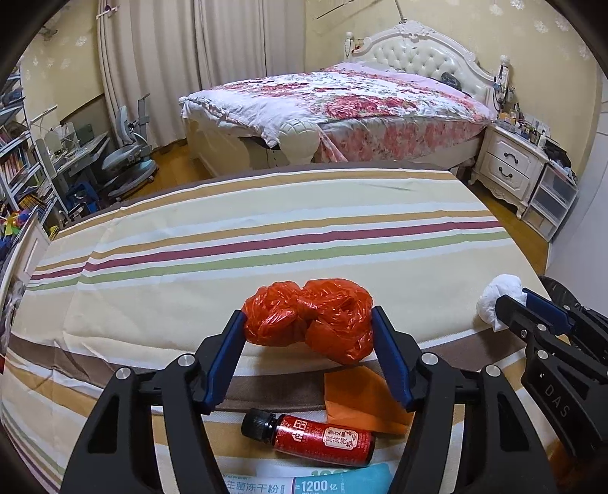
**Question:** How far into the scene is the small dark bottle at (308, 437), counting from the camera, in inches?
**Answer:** Around 3.6 in.

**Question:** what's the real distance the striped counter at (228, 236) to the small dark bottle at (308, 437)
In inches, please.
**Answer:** Around 7.5 in.

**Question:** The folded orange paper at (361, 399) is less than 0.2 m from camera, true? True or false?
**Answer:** True.

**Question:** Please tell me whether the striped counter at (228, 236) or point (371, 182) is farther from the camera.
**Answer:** Point (371, 182).

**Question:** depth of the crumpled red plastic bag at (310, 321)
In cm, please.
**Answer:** Around 10.7 cm.

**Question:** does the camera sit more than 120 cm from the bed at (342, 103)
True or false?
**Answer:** False.

